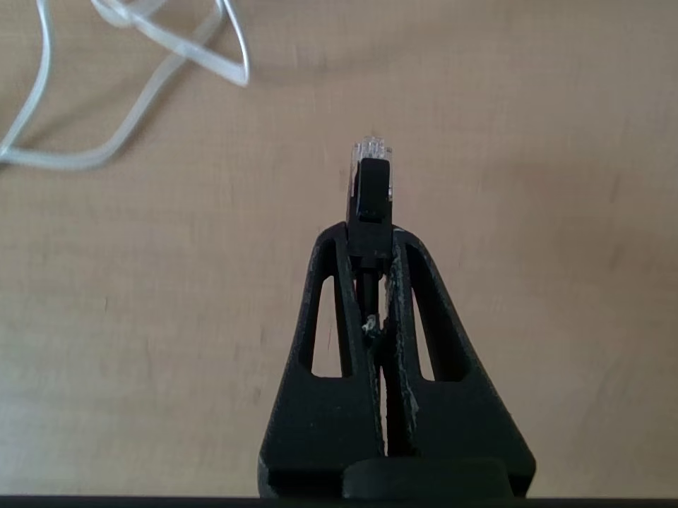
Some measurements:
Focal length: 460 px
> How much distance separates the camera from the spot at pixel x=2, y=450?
16 cm.
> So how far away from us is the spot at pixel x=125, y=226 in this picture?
17 cm.
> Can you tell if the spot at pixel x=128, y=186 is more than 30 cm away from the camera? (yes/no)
No.
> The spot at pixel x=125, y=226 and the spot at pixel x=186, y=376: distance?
6 cm.
